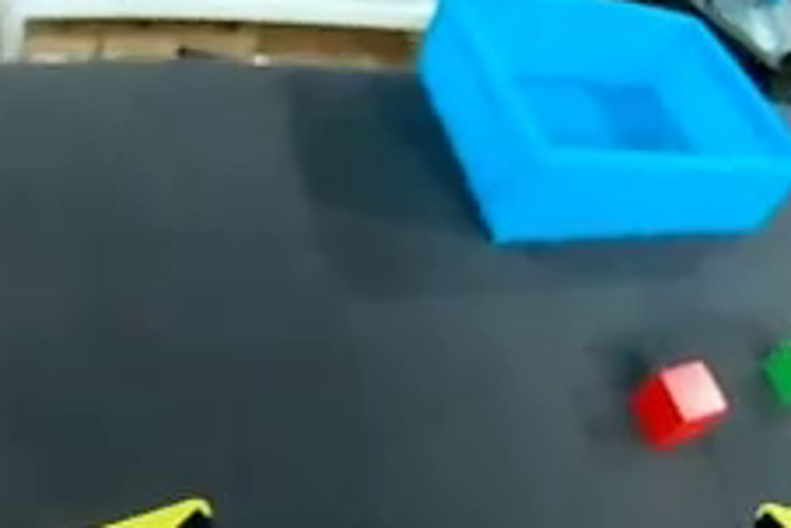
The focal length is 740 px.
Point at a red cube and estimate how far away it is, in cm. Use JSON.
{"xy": [680, 400], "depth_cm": 33.9}
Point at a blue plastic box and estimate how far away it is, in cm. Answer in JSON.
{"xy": [603, 120], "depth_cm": 52.6}
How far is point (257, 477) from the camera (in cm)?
26.4
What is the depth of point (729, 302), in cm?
44.7
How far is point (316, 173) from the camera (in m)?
0.390
